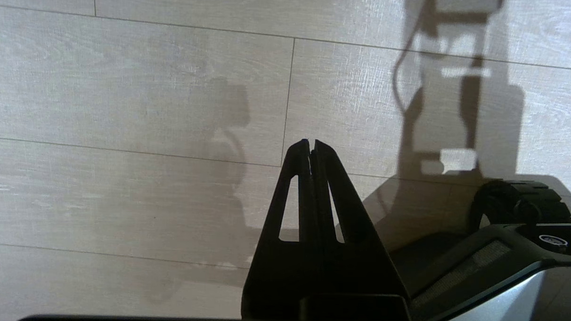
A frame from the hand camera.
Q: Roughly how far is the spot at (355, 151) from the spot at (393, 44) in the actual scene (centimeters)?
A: Just about 16.5cm.
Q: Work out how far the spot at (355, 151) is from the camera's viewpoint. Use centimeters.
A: 48.4cm or so.
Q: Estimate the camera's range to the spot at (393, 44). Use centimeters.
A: Approximately 44.0cm.
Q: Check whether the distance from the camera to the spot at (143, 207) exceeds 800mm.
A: No.
